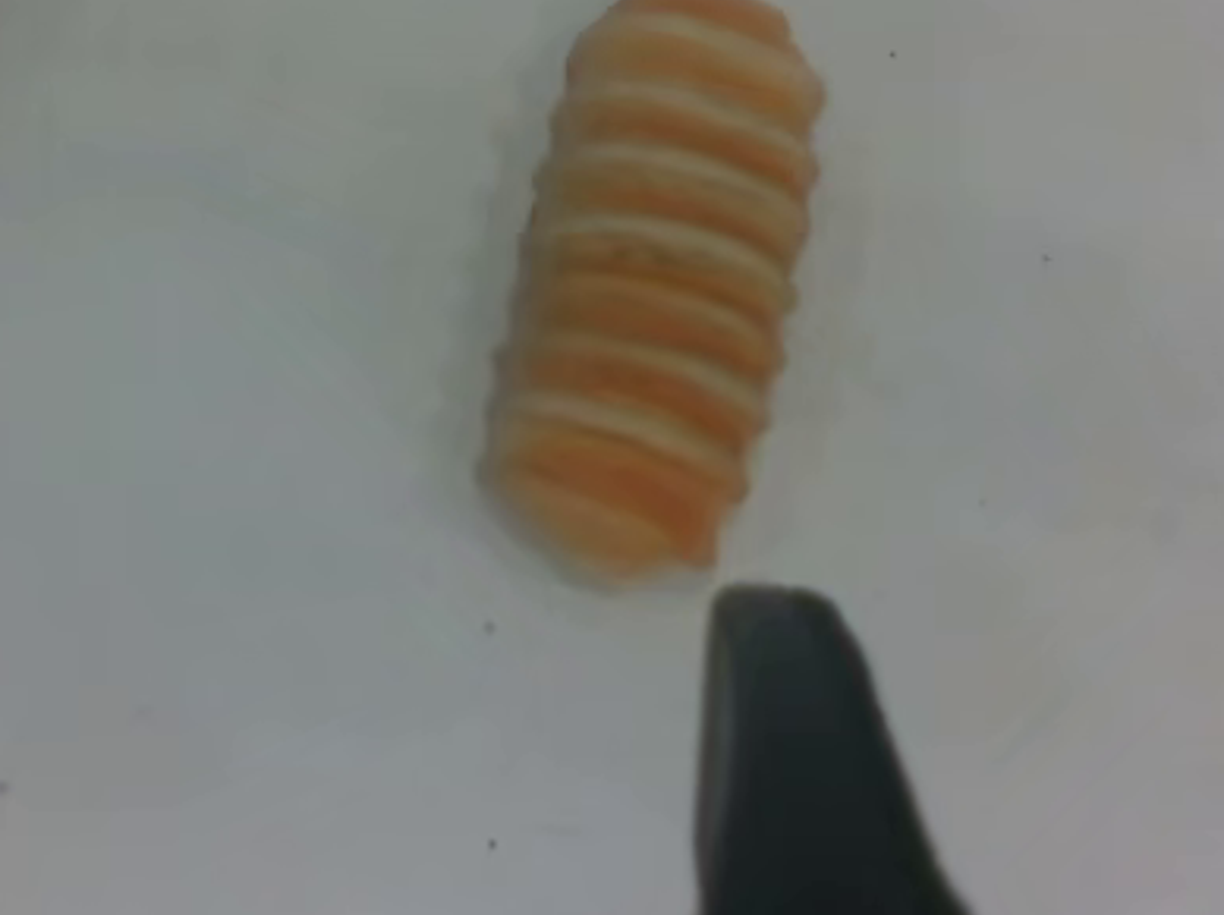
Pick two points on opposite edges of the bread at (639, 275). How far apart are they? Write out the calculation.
Actual size ≈ 6.2 cm
Edges: (523, 253), (791, 305)
Apparent size = √((791 - 523)² + (305 - 253)²) = 273 px
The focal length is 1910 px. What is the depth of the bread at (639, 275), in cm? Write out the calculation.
Depth = focal length · actual size / apparent size = 1910 · 6.2 / 273 = 43.4 cm
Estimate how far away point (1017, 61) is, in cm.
49.3
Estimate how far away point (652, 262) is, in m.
0.425
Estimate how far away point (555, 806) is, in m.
0.413
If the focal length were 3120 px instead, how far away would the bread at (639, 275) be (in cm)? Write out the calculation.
Depth = focal length · actual size / apparent size = 3120 · 6.2 / 273 = 70.9 cm
